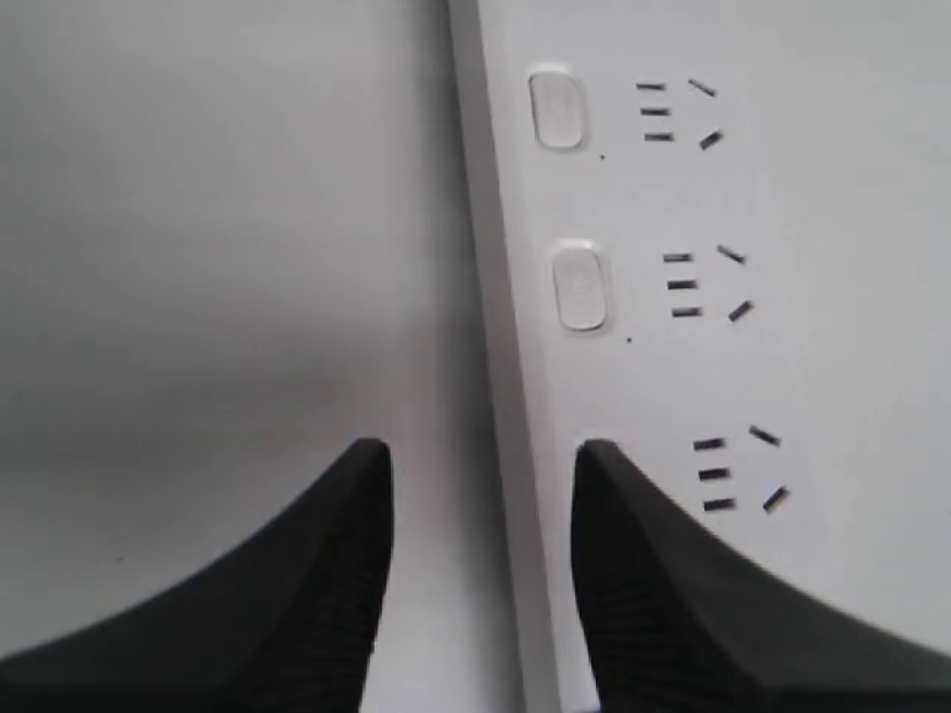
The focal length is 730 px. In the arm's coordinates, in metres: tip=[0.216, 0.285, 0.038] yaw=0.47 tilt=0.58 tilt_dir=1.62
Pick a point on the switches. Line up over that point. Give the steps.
Switches: pixel (578, 287)
Going straight down, the gripper lands at: (417, 508)
Error right in the picture: about 0.029 m
Error up in the picture: about 0.049 m
Picture right, in the arm's axes = (cos(yaw), sin(yaw)) = (cos(0.47), sin(0.47)) = (0.892, 0.453)
Picture up, in the arm's axes = (-sin(yaw), cos(yaw)) = (-0.453, 0.892)
Move = error right * picture right + error up * picture up = 0.029 * (0.892, 0.453) + 0.049 * (-0.453, 0.892) = (0.004, 0.057) m
New position = tip + move = (0.216, 0.285) + (0.004, 0.057) = (0.220, 0.342) m
Distance to move = sqrt(0.004^2 + 0.057^2) = 0.057 m
Lined up before the move (within 0.02 m)? 0.057 >= 0.02, so no
